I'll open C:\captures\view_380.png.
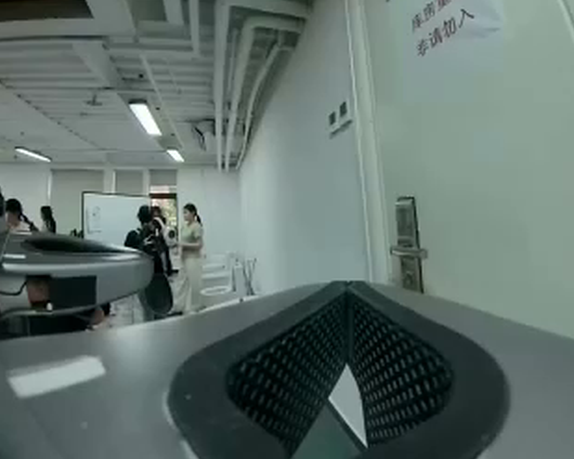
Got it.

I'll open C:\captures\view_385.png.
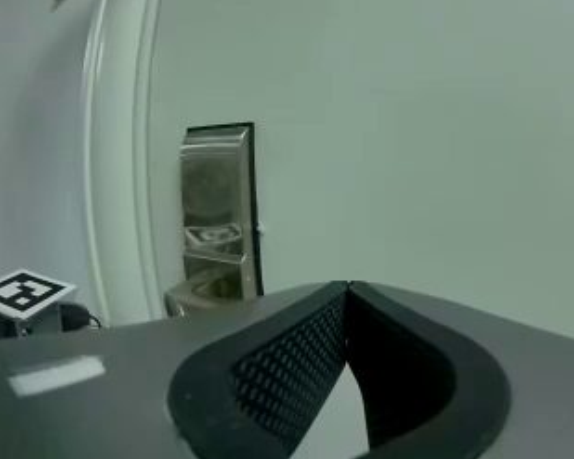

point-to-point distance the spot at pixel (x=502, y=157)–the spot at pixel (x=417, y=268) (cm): 9.0
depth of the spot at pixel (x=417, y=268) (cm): 17.3
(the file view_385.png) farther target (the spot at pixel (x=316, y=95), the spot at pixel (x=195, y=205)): spot at pixel (x=195, y=205)
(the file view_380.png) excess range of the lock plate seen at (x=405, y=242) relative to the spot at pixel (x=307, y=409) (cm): 56.6
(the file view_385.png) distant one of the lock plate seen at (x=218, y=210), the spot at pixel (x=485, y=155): lock plate seen at (x=218, y=210)
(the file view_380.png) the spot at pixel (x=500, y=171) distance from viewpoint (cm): 37.6
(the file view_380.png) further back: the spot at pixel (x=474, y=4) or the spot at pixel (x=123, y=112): spot at pixel (x=123, y=112)
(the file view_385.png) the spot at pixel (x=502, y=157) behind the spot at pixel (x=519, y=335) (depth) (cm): 6.4
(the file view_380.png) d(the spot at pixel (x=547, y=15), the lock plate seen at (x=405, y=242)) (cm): 56.6
